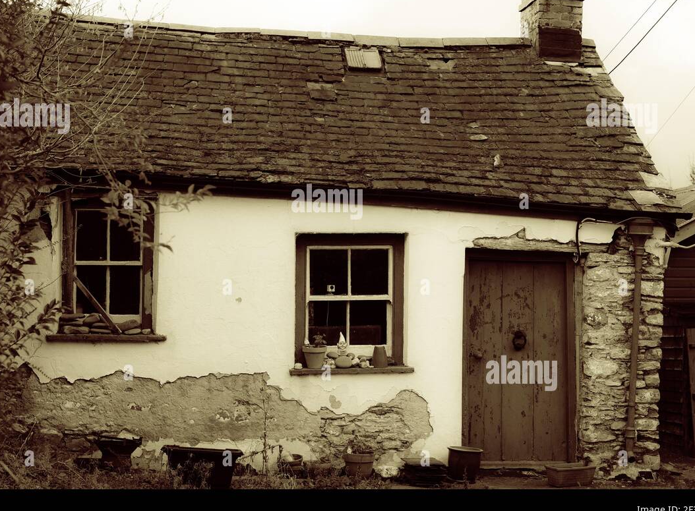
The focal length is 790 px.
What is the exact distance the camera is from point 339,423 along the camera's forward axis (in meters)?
8.17

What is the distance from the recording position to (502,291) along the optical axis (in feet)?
28.4

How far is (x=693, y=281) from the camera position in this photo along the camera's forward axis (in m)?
11.1

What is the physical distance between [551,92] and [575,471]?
4.61 meters

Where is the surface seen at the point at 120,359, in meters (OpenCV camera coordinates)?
(-2.27, 1.04, 7.92)

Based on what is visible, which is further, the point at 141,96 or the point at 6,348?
the point at 141,96

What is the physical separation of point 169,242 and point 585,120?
5.14 m

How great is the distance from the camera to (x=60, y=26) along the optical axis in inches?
353

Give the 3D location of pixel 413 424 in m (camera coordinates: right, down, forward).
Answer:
(0.68, 1.75, 8.30)

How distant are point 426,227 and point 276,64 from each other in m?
2.95

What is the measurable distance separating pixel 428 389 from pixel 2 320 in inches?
175

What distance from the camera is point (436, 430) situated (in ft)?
27.4

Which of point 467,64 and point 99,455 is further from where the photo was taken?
point 467,64

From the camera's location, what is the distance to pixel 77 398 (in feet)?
25.8

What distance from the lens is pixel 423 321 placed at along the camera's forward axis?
8375mm

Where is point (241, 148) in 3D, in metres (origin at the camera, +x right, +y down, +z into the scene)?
(-1.13, -1.14, 8.40)

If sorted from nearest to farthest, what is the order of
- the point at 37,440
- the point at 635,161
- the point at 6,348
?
the point at 6,348
the point at 37,440
the point at 635,161

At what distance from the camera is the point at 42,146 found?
6789 millimetres

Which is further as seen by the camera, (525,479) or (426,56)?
(426,56)

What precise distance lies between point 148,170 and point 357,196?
215 centimetres

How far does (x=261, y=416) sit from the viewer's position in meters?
8.05

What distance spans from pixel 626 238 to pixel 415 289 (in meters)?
2.39

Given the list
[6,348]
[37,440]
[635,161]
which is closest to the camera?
[6,348]
